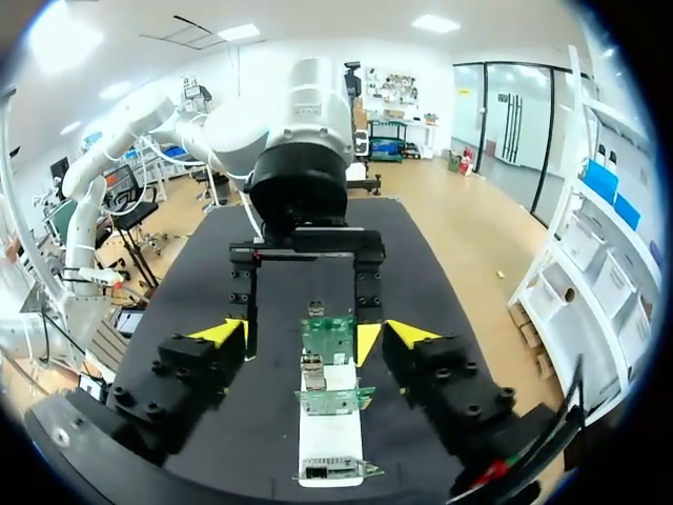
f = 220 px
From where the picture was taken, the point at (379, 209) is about six hundred sixty-seven millimetres away.
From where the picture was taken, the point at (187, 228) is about two thousand one hundred twenty-four millimetres away.
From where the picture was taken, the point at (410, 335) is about eighty-five millimetres away.
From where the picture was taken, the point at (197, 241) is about five hundred eighty-three millimetres away.
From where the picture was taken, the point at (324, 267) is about four hundred eighty millimetres away.
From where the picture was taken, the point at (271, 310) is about three hundred ninety-two millimetres away.
